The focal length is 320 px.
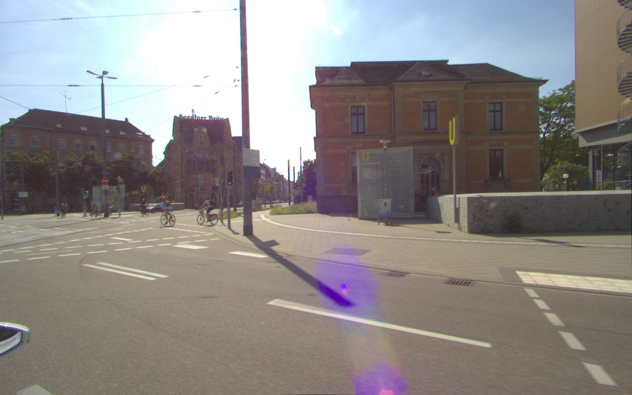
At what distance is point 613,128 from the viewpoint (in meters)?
30.6

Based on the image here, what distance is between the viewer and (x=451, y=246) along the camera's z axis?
9761 millimetres

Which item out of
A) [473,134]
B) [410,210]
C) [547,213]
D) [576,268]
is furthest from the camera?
[473,134]

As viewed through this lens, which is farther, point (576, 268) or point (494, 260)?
point (494, 260)

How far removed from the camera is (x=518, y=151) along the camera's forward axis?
28778 mm

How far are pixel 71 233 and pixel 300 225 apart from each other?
11.0 meters

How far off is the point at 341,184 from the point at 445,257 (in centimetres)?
2077

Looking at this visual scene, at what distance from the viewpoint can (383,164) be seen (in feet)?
65.5

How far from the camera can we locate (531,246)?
932cm

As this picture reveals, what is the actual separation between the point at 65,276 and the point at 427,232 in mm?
11583

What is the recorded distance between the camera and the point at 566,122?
52149 mm

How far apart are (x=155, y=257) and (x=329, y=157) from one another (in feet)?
70.3

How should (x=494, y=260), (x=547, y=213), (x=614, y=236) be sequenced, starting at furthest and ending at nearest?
(x=547, y=213)
(x=614, y=236)
(x=494, y=260)

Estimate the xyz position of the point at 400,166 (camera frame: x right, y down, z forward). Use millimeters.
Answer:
(5148, -2190, 19790)

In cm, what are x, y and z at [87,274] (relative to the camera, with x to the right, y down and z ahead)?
(-495, 146, 698)

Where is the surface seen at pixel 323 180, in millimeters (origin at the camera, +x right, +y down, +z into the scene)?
(664, -2006, 28909)

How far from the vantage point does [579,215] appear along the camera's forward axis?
1156 cm

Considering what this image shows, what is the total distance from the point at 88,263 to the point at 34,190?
71.2 metres

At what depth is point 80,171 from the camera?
6244 cm

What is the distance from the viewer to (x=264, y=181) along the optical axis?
57.0 m

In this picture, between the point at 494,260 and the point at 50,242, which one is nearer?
the point at 494,260

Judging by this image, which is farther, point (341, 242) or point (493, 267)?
point (341, 242)

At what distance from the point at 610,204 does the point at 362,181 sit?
38.0ft
